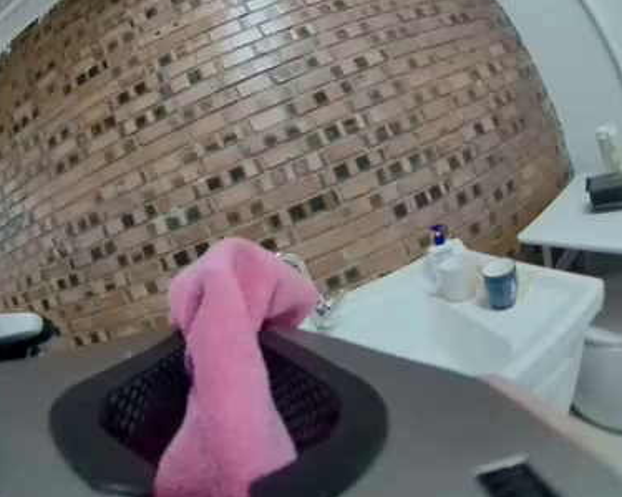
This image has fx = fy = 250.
> What distance separates the spot at pixel 448,234 from the camera?
around 884 millimetres
> Estimate depth: the spot at pixel 367,184.
around 793 millimetres
> What is the distance between the camera and the spot at pixel 125,30?
around 521 millimetres
> how far the spot at pixel 125,30 from the spot at pixel 339,237
around 1092 millimetres
> What distance separates the spot at pixel 339,237 from the camera?
around 805 millimetres
> How far does the spot at pixel 367,184 sit from the spot at pixel 105,32?
around 1141 millimetres
